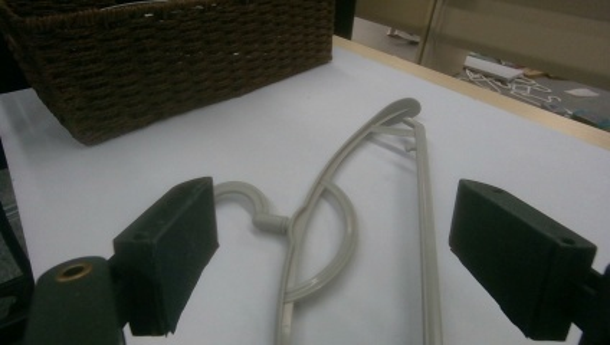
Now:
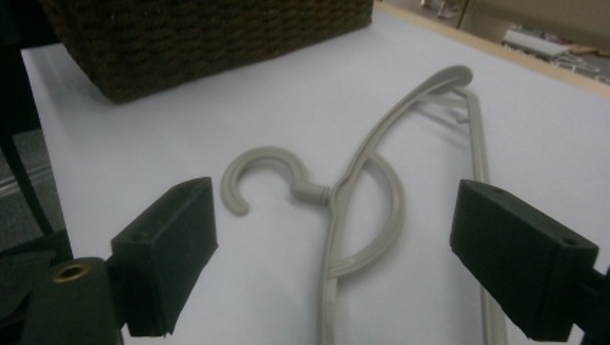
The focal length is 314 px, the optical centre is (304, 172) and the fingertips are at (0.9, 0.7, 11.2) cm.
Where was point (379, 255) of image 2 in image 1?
[333, 278]
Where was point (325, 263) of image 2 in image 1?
[283, 289]
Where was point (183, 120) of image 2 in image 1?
[152, 158]
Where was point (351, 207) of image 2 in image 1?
[309, 234]
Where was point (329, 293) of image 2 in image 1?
[286, 317]
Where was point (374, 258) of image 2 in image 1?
[329, 280]
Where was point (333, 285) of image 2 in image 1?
[289, 309]
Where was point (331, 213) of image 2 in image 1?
[289, 241]
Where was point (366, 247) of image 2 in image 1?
[321, 271]
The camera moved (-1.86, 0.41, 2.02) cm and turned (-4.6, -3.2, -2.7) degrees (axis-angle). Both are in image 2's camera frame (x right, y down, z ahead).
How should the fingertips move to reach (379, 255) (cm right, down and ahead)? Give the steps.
Same point in image 1: (333, 278)
Lens distortion: small
With the camera's turn undone = (333, 278) rotated by (4.6, 3.2, 2.7) degrees = (346, 253)
Disparity in x = 346 - 379 = -33 px
Pixels from centre = 346 - 304 = 42 px
Depth = (focal length × move right - pixels from centre × move ahead) / disparity = (314 × (-1.86) - 42 × 2.02) / (-33) = (-584.04 - 84.84) / (-33) = -668.88 / (-33) = 20.3 cm
Right of the camera = (x - centre x) × depth / focal length = (379 - 304) × 20.3 / 314 = 4.8 cm
Down from the camera = (y - centre y) × depth / focal length = (255 - 172) × 20.3 / 314 = 5.4 cm
Offset = (right, down, depth) - fingertips = (4.8, 5.4, 20.3) - (0.9, 0.7, 11.2) = (3.9, 4.7, 9.1) cm
Is that point where the fingertips would close? no
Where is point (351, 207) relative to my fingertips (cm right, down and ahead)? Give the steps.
Same point in image 1: (309, 234)
Lens distortion: small
With the camera's turn undone = (309, 234) rotated by (4.6, 3.2, 2.7) degrees = (324, 209)
Disparity in x = 324 - 351 = -27 px
Pixels from centre = 324 - 304 = 20 px
Depth = (focal length × move right - pixels from centre × move ahead) / disparity = (314 × (-1.86) - 20 × 2.02) / (-27) = (-584.04 - 40.4) / (-27) = -624.44 / (-27) = 23.1 cm
Right of the camera = (x - centre x) × depth / focal length = (351 - 304) × 23.1 / 314 = 3.5 cm
Down from the camera = (y - centre y) × depth / focal length = (207 - 172) × 23.1 / 314 = 2.6 cm
Offset = (right, down, depth) - fingertips = (3.5, 2.6, 23.1) - (0.9, 0.7, 11.2) = (2.6, 1.9, 11.9) cm
Is that point where the fingertips would close? no
